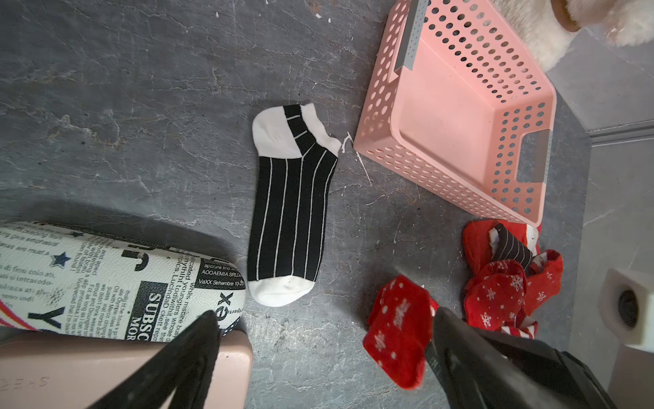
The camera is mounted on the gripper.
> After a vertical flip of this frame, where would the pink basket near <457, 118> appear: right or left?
Right.
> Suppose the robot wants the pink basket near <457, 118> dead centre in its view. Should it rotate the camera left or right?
Right.
